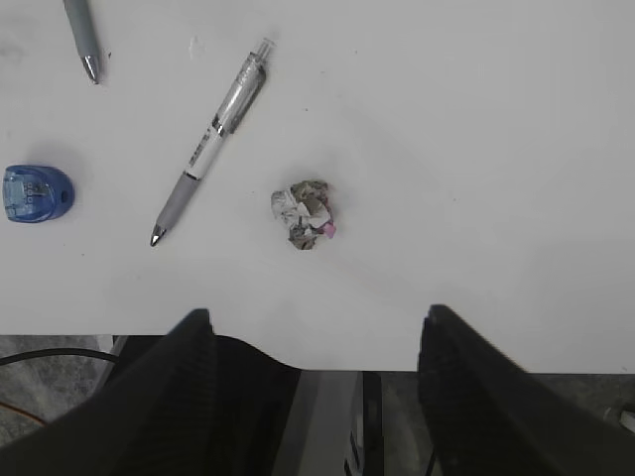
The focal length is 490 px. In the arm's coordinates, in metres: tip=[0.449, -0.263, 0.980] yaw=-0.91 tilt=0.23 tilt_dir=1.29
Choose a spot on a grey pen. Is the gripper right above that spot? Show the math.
Grey pen: at (248, 83)
Going straight down, the gripper lands at: (351, 188)
Error right in the picture ~ -0.063 m
Error up in the picture ~ 0.063 m
Picture right, in the arm's axes = (cos(yaw), sin(yaw)) = (cos(-0.91), sin(-0.91)) = (0.614, -0.790)
Picture up, in the arm's axes = (-sin(yaw), cos(yaw)) = (0.790, 0.614)
Move = error right * picture right + error up * picture up = -0.063 * (0.614, -0.790) + 0.063 * (0.790, 0.614) = (0.011, 0.088) m
Target = tip + move = (0.449, -0.263) + (0.011, 0.088) = (0.460, -0.175) m
Length of the move = sqrt(0.011**2 + 0.088**2) = 0.089 m
Lined up (within 0.02 m)? 0.089 >= 0.02, so no
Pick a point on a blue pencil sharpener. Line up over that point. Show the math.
Blue pencil sharpener: at (38, 193)
Going straight down, the gripper lands at: (351, 188)
Error right in the picture ~ -0.198 m
Error up in the picture ~ -0.005 m
Picture right, in the arm's axes = (cos(yaw), sin(yaw)) = (cos(-0.91), sin(-0.91)) = (0.614, -0.790)
Picture up, in the arm's axes = (-sin(yaw), cos(yaw)) = (0.790, 0.614)
Move = error right * picture right + error up * picture up = -0.198 * (0.614, -0.790) + (-0.005) * (0.790, 0.614) = (-0.126, 0.153) m
Target = tip + move = (0.449, -0.263) + (-0.126, 0.153) = (0.323, -0.110) m
Length of the move = sqrt((-0.126)**2 + 0.153**2) = 0.198 m
Lined up before moving (within 0.02 m)? 0.198 >= 0.02, so no
